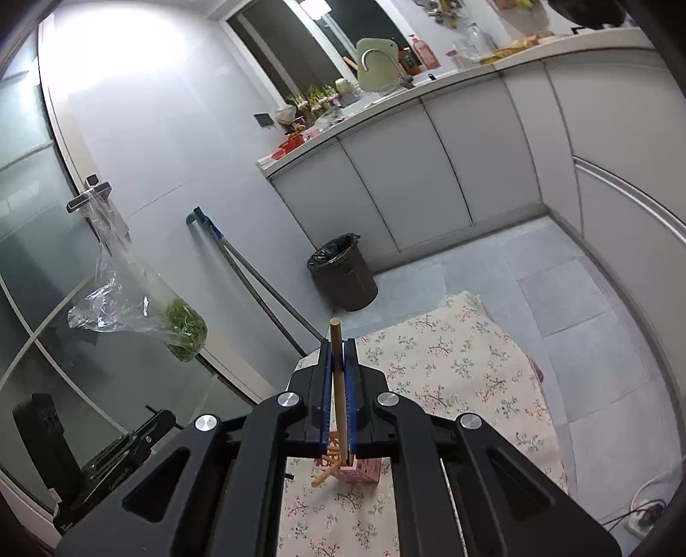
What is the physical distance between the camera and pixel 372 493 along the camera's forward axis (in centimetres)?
34.8

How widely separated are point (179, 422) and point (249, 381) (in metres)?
0.239

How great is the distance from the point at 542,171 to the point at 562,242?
327mm

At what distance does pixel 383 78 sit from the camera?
1.135m

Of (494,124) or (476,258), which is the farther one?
(476,258)

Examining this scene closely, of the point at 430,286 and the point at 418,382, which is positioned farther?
the point at 430,286

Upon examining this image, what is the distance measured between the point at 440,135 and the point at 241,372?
1.159 m

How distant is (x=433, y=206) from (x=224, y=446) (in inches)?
49.89

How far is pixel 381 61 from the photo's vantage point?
1.053 m

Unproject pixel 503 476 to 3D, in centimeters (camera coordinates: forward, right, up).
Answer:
(4.8, 4.7, -5.5)

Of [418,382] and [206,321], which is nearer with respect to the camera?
[418,382]

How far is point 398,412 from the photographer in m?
0.074

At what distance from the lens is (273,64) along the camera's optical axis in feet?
4.565

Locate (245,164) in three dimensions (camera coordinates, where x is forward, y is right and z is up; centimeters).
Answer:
(109.8, -43.7, 55.7)

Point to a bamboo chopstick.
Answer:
(337,368)

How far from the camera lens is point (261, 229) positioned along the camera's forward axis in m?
1.090

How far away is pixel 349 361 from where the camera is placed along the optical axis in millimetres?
104

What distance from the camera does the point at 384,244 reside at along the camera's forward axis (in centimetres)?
133.8

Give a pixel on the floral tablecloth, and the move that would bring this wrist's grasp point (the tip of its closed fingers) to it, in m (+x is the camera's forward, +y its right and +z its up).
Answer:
(449, 368), offset (0.345, 0.220, -0.133)
